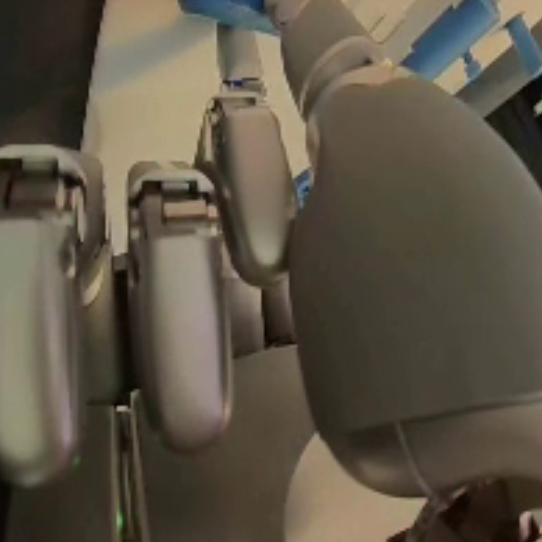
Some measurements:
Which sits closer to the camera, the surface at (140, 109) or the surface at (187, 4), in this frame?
the surface at (187, 4)

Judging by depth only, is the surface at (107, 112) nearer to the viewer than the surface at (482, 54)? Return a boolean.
true

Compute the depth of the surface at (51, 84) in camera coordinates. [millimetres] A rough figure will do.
about 120 millimetres

